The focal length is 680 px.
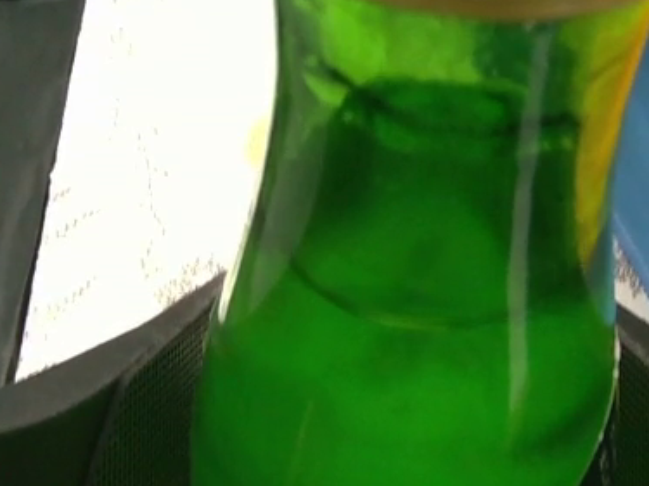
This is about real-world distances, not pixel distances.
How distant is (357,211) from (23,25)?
39.1 centimetres

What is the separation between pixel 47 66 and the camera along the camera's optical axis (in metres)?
0.383

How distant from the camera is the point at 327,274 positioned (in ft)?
0.241

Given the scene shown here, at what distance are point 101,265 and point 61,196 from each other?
0.046m

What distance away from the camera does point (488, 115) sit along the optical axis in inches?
2.39

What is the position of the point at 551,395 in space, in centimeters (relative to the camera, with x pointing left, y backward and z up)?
(-2.6, -7.6, -1.7)

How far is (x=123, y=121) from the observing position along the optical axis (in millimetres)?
362

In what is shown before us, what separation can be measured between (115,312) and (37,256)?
51 mm

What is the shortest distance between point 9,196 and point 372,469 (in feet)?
1.067

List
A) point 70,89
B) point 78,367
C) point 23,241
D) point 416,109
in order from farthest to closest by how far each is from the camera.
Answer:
point 70,89 > point 23,241 > point 78,367 > point 416,109

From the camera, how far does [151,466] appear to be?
100 mm

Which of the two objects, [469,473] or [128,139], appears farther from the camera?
[128,139]

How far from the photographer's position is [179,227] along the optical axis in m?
0.335

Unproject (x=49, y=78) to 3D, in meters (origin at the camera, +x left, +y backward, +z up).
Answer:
(0.148, -0.380, 0.090)

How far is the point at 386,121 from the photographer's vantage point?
6.4 cm

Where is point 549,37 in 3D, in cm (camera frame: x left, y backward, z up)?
(-1.9, -5.5, 1.8)

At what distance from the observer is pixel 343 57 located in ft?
0.202

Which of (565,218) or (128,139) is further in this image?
(128,139)

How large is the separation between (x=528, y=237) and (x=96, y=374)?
0.056m

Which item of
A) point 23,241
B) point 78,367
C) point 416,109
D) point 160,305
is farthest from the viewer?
point 23,241

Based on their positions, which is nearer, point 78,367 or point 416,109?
point 416,109

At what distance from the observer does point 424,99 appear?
0.200 feet

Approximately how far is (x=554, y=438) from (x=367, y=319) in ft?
0.088
